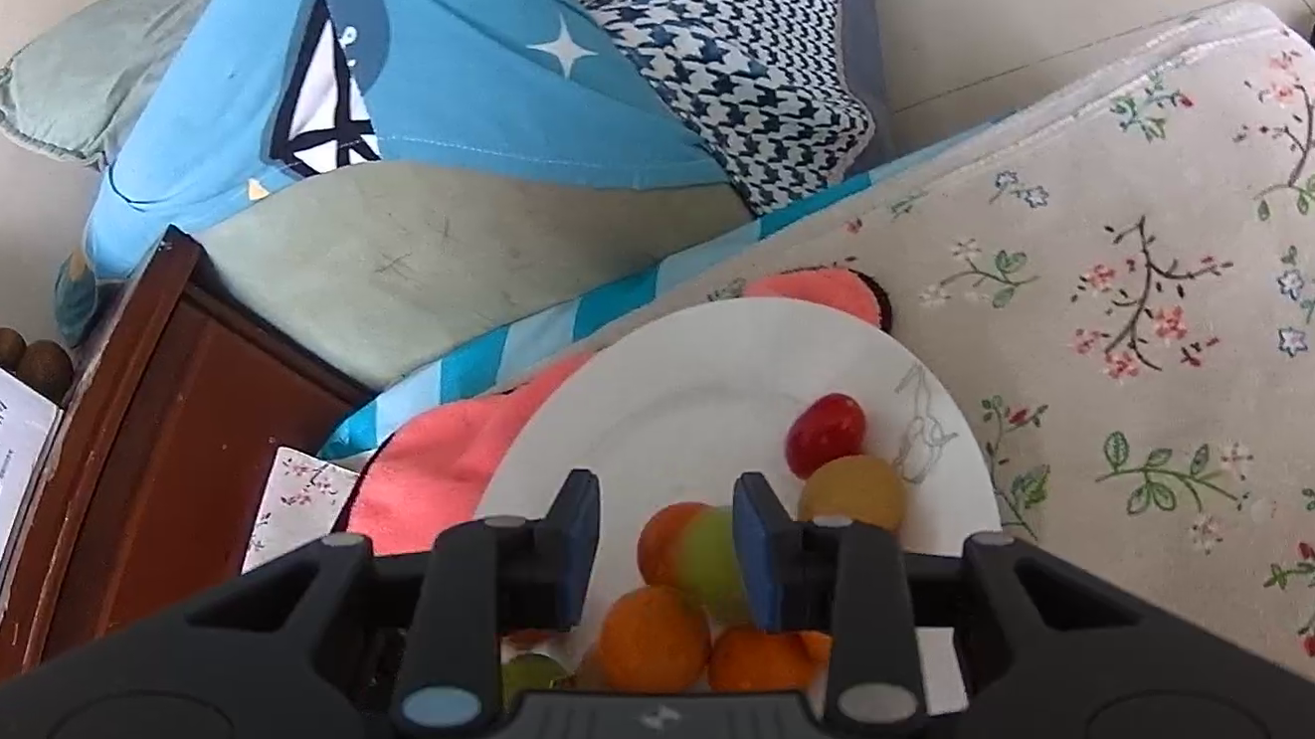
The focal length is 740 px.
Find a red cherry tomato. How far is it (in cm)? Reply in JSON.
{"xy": [826, 433], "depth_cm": 20.3}
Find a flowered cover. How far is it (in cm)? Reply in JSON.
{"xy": [1166, 281], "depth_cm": 18.7}
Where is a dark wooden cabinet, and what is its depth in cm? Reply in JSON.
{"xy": [162, 422], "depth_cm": 38.2}
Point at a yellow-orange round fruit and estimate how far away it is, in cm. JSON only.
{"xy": [852, 492], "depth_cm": 18.6}
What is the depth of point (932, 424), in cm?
19.7
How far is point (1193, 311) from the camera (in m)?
0.177
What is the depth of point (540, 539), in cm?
10.3
